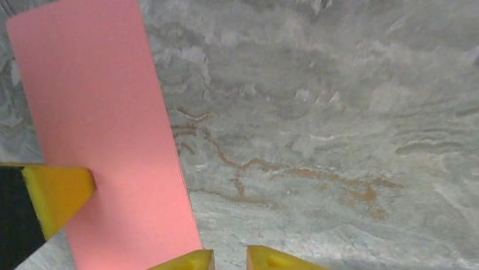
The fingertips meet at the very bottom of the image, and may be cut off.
1. From the fingertips, how far forward (along the gripper axis) is the paper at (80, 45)?
~12.2 cm
2. Camera frame question: should the TCP go up or down to point at the paper?
up
3. How should I move, left or right, to get my gripper in line with the paper?
left
